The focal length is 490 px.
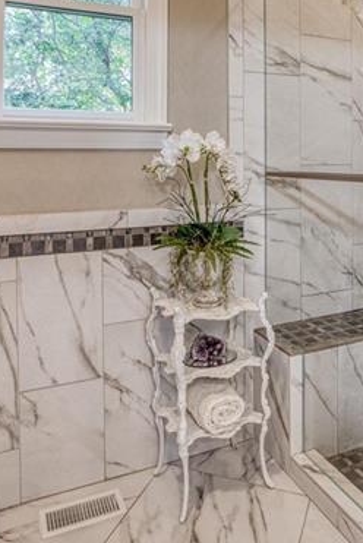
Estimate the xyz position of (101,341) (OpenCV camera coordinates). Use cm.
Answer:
(-30, 24, 203)

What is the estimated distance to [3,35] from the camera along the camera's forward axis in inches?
65.9

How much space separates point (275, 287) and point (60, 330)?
0.93 metres

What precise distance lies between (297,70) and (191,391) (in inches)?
55.0

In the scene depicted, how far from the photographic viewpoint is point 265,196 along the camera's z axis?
2.18 metres

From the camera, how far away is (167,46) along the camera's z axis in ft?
6.07

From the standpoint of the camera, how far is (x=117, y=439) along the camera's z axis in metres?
2.14

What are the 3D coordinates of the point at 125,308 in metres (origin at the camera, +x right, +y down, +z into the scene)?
(-0.21, 0.12, 2.03)

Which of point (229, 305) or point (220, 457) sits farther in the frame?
point (220, 457)

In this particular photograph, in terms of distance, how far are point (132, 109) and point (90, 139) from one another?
0.78 ft

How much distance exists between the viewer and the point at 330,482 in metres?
1.95

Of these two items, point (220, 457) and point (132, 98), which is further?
point (220, 457)

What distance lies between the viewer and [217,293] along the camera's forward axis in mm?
1941

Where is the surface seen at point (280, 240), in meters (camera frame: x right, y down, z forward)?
(0.45, -0.15, 2.21)

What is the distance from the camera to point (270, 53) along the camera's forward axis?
79.7 inches

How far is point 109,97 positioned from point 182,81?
31 cm

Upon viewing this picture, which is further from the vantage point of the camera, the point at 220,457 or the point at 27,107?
the point at 220,457

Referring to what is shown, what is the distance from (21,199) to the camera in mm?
1808

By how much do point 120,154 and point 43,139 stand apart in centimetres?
30

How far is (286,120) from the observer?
2074 mm

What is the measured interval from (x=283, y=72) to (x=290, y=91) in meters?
0.09
